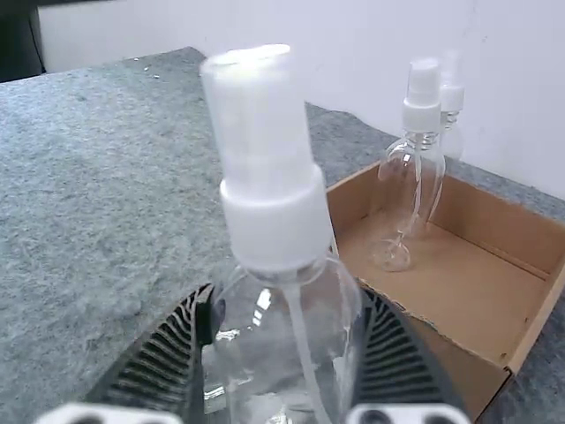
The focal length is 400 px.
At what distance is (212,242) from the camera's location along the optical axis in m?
0.315

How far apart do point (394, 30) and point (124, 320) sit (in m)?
0.412

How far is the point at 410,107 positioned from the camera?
237 millimetres

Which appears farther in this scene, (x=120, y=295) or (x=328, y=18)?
(x=328, y=18)

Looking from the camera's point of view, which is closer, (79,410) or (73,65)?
(79,410)

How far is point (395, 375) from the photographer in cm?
8.9

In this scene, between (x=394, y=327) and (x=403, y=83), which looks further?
(x=403, y=83)

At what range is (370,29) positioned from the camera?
47.7cm

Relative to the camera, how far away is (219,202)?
359 mm

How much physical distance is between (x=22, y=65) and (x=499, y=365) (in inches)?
55.29

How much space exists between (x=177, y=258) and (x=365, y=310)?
0.705 ft

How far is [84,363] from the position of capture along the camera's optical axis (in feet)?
0.735

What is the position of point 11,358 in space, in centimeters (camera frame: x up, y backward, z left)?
(-8.2, -22.3, 15.8)

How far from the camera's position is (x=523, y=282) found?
0.303m

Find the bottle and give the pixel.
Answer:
(281,309)

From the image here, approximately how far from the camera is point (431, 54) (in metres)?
0.442

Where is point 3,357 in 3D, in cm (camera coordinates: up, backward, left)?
(-8.1, -22.3, 16.2)

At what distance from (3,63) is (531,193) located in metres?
1.355
